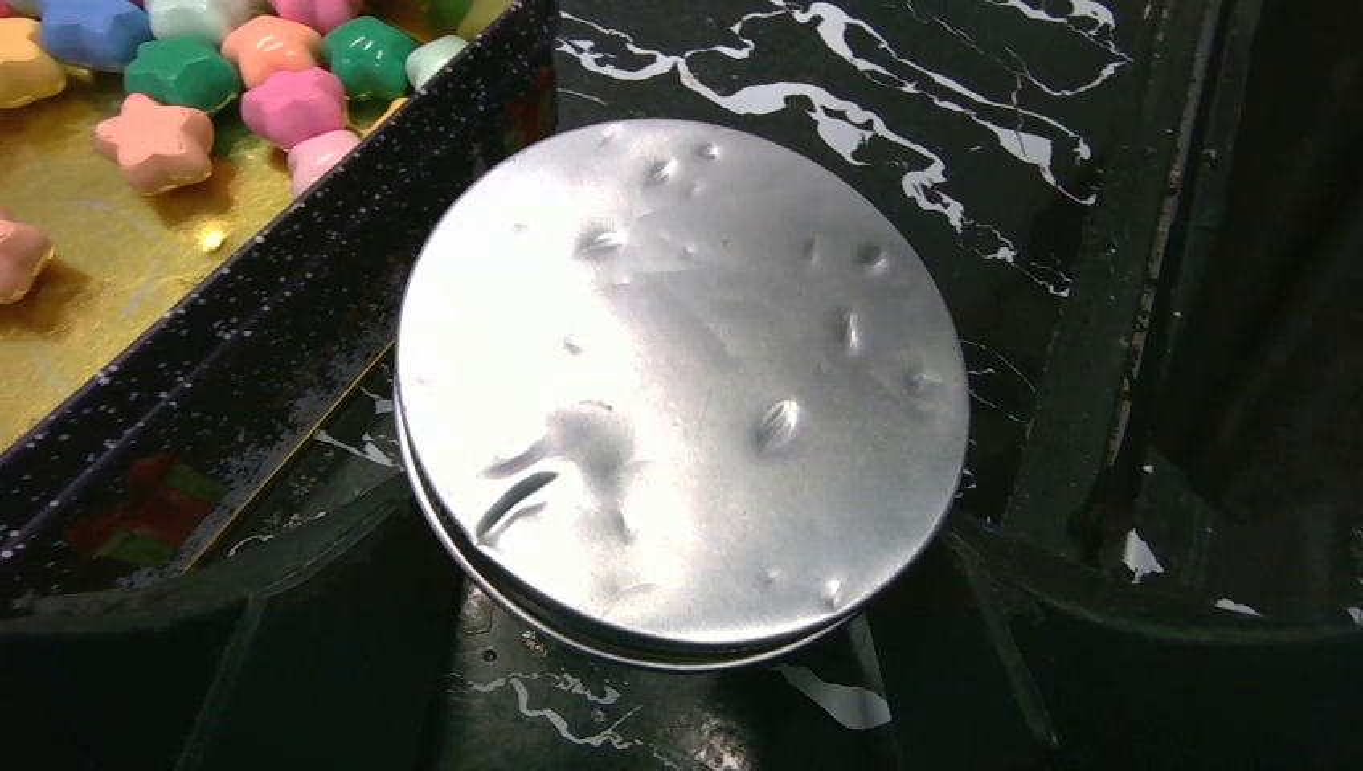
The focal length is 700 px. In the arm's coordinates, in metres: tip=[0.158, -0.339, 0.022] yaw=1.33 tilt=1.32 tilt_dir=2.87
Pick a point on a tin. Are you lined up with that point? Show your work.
Tin: pixel (683, 370)
Going straight down, the gripper lands at: (657, 474)
Error right in the image ~ -0.003 m
Error up in the image ~ -0.006 m (measured in the arm's xy plane; from this camera angle, the point appears above the landing spot)
Image right, in the arm's axes = (cos(yaw), sin(yaw)) = (cos(1.33), sin(1.33)) = (0.238, 0.971)
Image up, in the arm's axes = (-sin(yaw), cos(yaw)) = (-0.971, 0.238)
Move = error right * image right + error up * image up = -0.003 * (0.238, 0.971) + (-0.006) * (-0.971, 0.238) = (0.005, -0.004) m
Target = tip + move = (0.158, -0.339) + (0.005, -0.004) = (0.163, -0.343) m
Length of the move = sqrt(0.005**2 + (-0.004)**2) = 0.006 m
Lined up (within 0.02 m)? 0.006 < 0.02, so yes
